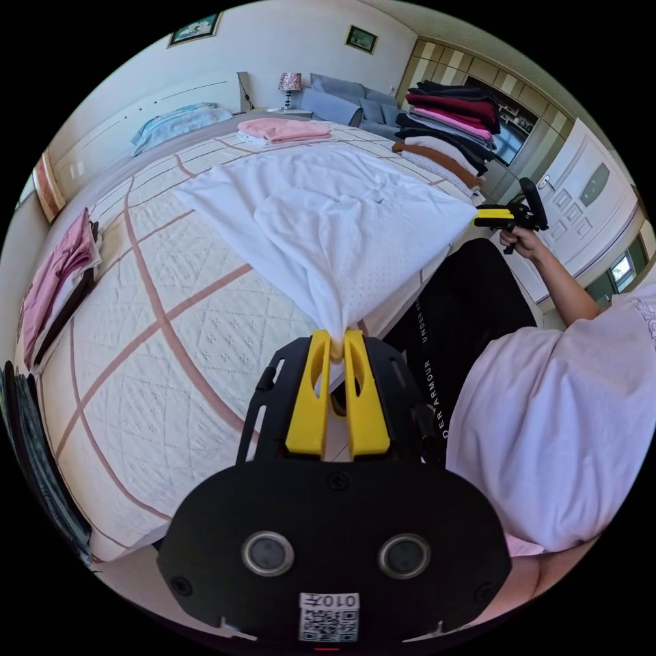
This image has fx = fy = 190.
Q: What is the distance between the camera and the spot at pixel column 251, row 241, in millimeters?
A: Roughly 253 millimeters
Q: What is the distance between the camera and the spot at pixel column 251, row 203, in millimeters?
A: Roughly 293 millimeters
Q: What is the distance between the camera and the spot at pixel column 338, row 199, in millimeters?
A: Roughly 339 millimeters
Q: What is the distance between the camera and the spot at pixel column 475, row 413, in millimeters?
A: Roughly 247 millimeters
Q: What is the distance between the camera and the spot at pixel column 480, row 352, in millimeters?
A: Roughly 328 millimeters
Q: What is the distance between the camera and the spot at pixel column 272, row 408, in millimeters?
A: Roughly 74 millimeters
